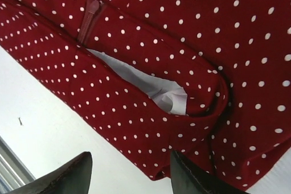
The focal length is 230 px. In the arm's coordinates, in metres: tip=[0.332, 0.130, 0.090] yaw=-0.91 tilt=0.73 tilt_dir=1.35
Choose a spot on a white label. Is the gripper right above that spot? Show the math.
White label: pixel (168, 97)
Going straight down, the gripper lands at: (155, 136)
Offset right in the image: about 0.007 m
Offset up in the image: about 0.031 m
Image right, in the arm's axes = (cos(yaw), sin(yaw)) = (cos(-0.91), sin(-0.91)) = (0.614, -0.790)
Image up, in the arm's axes = (-sin(yaw), cos(yaw)) = (0.790, 0.614)
Move = offset right * image right + offset up * image up = 0.007 * (0.614, -0.790) + 0.031 * (0.790, 0.614) = (0.029, 0.014) m
Target = tip + move = (0.332, 0.130) + (0.029, 0.014) = (0.361, 0.144) m
Distance to move = sqrt(0.029^2 + 0.014^2) = 0.032 m
Lined up (within 0.02 m)? 0.032 >= 0.02, so no
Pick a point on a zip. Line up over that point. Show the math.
Zip: pixel (91, 14)
Going straight down, the gripper lands at: (155, 136)
Offset right in the image: about -0.067 m
Offset up in the image: about 0.095 m
Image right, in the arm's axes = (cos(yaw), sin(yaw)) = (cos(-0.91), sin(-0.91)) = (0.614, -0.790)
Image up, in the arm's axes = (-sin(yaw), cos(yaw)) = (0.790, 0.614)
Move = offset right * image right + offset up * image up = -0.067 * (0.614, -0.790) + 0.095 * (0.790, 0.614) = (0.034, 0.111) m
Target = tip + move = (0.332, 0.130) + (0.034, 0.111) = (0.366, 0.241) m
Distance to move = sqrt(0.034^2 + 0.111^2) = 0.116 m
Lined up before the move (within 0.02 m)? 0.116 >= 0.02, so no
